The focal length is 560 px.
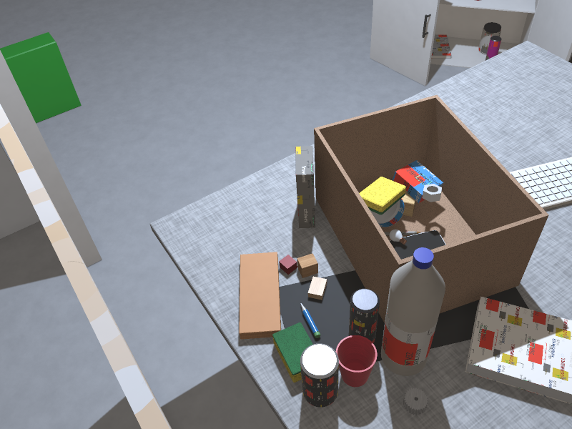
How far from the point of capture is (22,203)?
218.1 cm

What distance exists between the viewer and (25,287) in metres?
2.057

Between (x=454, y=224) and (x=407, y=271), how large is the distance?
18.25 inches

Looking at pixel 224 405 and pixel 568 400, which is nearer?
pixel 568 400

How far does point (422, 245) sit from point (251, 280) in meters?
0.388

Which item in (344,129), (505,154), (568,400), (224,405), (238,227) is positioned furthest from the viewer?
(224,405)

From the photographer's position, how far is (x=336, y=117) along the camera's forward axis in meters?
2.623

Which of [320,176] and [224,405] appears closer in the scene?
[320,176]

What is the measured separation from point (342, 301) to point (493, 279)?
307 millimetres

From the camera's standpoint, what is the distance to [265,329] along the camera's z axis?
111.4 cm

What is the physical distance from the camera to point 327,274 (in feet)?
4.026

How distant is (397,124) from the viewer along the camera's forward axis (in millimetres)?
1288

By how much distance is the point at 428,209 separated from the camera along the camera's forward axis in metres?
1.333

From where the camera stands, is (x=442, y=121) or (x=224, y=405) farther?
(x=224, y=405)

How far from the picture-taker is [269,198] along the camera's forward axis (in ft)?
4.572

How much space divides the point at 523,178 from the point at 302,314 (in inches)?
25.68

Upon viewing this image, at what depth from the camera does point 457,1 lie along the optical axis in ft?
8.662

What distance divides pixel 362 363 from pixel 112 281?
1256 millimetres

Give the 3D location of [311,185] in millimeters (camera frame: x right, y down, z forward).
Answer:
(55, -63, 1216)

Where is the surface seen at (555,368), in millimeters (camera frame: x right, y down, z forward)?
(487, 278, 1012)

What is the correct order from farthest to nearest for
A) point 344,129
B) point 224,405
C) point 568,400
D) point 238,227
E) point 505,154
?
point 224,405
point 505,154
point 238,227
point 344,129
point 568,400

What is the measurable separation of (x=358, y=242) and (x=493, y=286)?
11.32 inches

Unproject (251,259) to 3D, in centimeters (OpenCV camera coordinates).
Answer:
(-7.6, 9.8, 123.6)
